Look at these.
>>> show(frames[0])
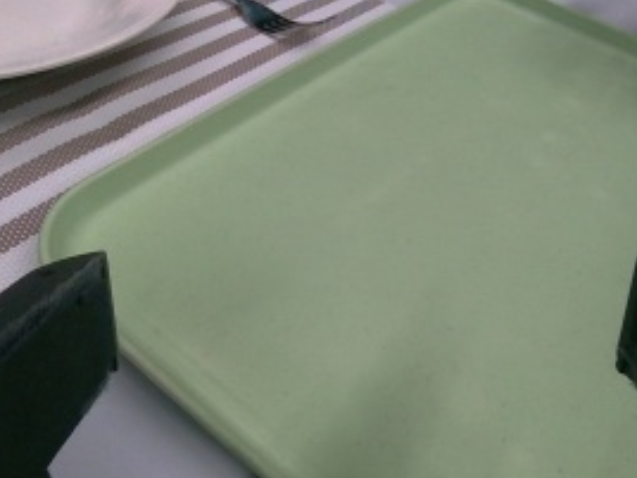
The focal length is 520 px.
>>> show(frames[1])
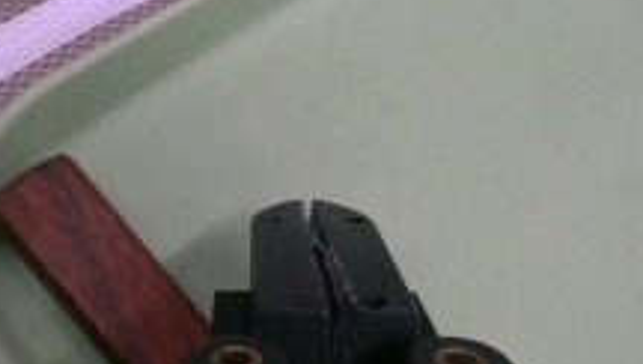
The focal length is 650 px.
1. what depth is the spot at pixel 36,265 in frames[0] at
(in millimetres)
178
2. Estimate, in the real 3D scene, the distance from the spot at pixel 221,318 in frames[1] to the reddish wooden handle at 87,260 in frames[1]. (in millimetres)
34
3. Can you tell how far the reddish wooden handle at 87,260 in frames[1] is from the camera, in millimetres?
104
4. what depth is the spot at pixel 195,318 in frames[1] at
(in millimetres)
93
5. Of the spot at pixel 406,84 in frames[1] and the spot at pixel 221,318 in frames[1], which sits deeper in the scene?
spot at pixel 406,84 in frames[1]
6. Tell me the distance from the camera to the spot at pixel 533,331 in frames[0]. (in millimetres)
189
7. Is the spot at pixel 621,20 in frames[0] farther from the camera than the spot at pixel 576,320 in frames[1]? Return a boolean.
True
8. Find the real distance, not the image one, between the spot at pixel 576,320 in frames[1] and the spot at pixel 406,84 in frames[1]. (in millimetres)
58
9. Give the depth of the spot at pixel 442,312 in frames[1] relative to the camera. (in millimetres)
121
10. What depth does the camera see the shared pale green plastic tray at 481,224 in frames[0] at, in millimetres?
223
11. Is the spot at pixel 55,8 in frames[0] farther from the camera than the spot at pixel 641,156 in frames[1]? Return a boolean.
True
